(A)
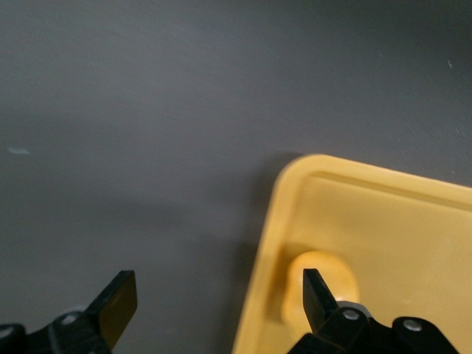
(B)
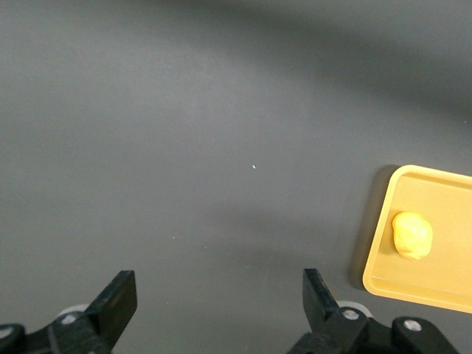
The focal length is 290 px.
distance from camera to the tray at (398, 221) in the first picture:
11in
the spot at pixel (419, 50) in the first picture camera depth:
10in
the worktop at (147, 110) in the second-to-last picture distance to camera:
11in
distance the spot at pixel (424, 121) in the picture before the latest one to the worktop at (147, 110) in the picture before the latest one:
10in
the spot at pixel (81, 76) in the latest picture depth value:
21in
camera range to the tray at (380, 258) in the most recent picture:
23in
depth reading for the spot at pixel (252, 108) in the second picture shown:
21in
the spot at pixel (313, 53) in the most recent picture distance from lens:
21in
